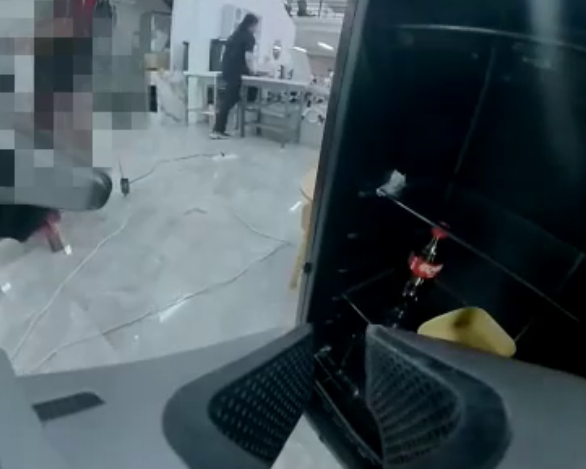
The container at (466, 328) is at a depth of 348 mm.
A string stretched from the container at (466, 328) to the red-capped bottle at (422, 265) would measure 142 mm.
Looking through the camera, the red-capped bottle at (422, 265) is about 369 mm away.
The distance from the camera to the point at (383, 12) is 173 mm.
